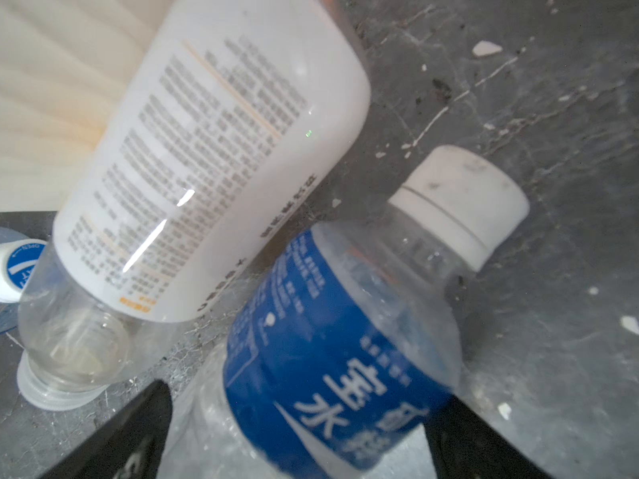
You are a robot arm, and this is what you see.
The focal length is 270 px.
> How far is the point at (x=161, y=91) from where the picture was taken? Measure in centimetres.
Depth: 6.5 centimetres.
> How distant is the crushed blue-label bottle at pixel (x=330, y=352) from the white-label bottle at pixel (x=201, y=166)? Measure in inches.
Estimated: 2.1 inches.
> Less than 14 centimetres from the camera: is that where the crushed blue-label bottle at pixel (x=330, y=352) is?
Yes
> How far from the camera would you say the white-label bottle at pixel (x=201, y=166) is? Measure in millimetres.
Depth: 69 millimetres.
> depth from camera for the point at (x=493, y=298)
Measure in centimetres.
11.1 centimetres from the camera.
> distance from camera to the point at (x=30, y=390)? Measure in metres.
0.110 metres, roughly.
